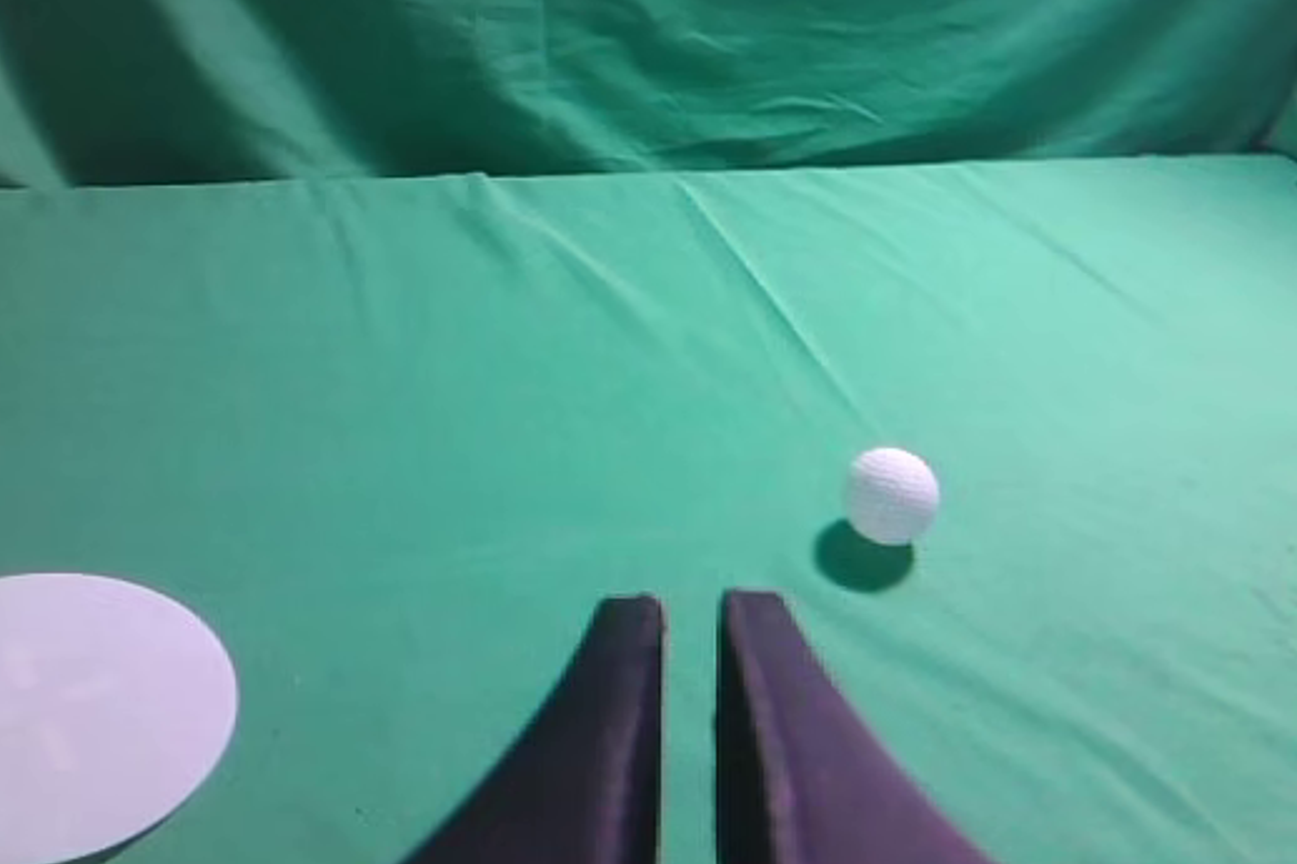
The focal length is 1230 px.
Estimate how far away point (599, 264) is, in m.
0.696
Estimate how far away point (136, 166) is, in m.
0.725
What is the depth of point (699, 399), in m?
0.592
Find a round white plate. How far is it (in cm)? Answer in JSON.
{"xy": [56, 707], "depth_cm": 39.0}
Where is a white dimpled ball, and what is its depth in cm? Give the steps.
Position in the image: (890, 479)
Edge pixels: (892, 449), (892, 544)
Apparent size = 544 - 449 = 95 px
Actual size ~ 3.9 cm
Depth = focal length * actual size / apparent size = 1230 * 3.9 / 95 = 50.5 cm
